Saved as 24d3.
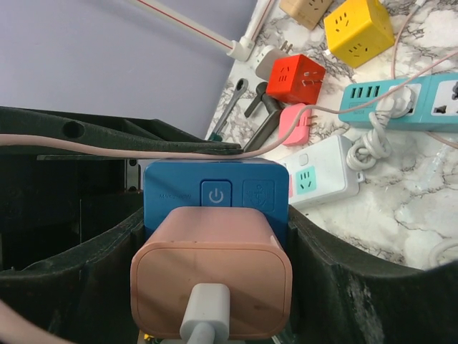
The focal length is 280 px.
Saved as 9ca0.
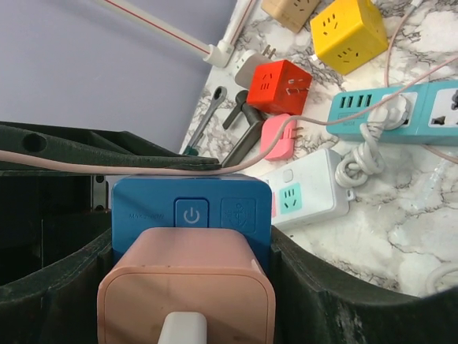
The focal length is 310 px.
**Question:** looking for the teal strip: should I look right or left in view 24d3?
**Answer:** right

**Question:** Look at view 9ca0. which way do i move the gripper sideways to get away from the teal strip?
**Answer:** left

